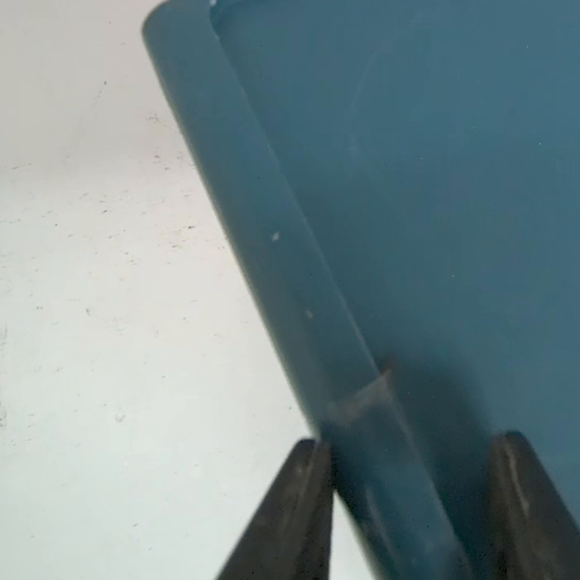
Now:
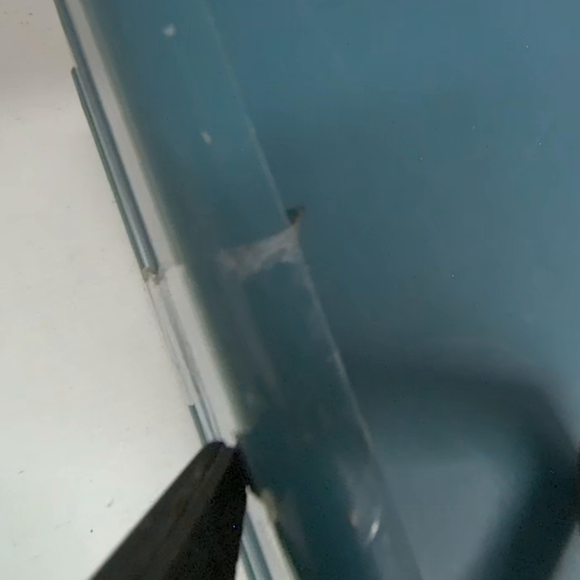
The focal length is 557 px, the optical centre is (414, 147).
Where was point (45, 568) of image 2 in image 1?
out of view
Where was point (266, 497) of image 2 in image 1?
moved
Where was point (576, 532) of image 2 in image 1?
moved
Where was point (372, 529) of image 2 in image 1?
moved
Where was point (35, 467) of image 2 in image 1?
out of view
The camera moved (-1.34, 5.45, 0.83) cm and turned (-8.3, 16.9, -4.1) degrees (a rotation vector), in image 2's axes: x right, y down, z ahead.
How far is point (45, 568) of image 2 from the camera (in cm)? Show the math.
Same point in image 1: out of view, so can't triangulate
Depth by eye ≈ 23.1 cm
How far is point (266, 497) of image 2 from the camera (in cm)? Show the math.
Same point in image 1: it moved, so can't triangulate
Depth by eye ≈ 7.6 cm
